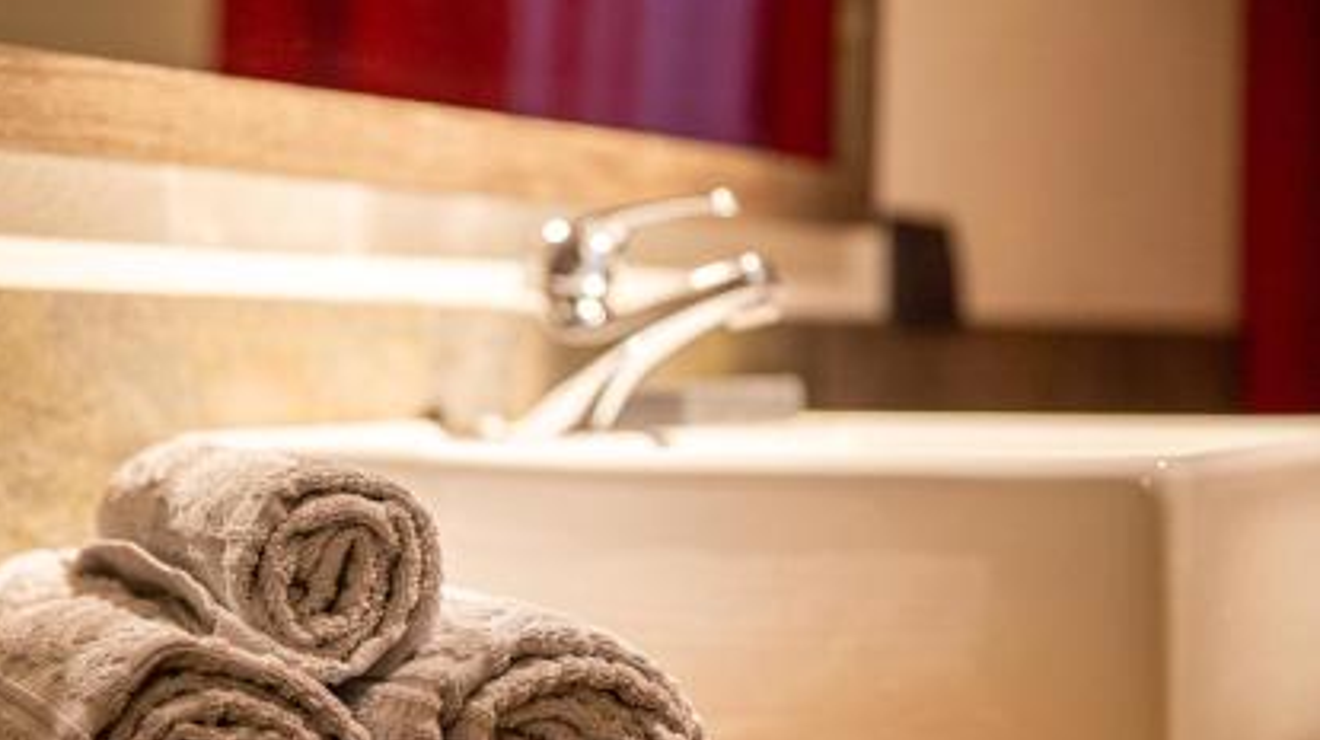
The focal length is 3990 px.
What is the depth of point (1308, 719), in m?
1.83
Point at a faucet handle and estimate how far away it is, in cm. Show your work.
Location: (604, 250)
Endpoints: (546, 298), (718, 186)
Span in the image = sqrt((718 - 546)^2 + (298 - 186)^2) = 205 px
True span ≈ 10.2 cm
Distance from the camera = focal length * true span / span in the image = 3990 * 10.2 / 205 = 198.5 cm
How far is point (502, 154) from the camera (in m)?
2.07
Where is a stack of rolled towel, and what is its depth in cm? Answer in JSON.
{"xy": [285, 700], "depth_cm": 153.6}
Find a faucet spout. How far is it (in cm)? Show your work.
Location: (655, 349)
Endpoints: (514, 438), (770, 272)
Span in the image = sqrt((770 - 514)^2 + (438 - 272)^2) = 305 px
True span ≈ 15.2 cm
Distance from the camera = focal length * true span / span in the image = 3990 * 15.2 / 305 = 198.8 cm
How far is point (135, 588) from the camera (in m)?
1.63
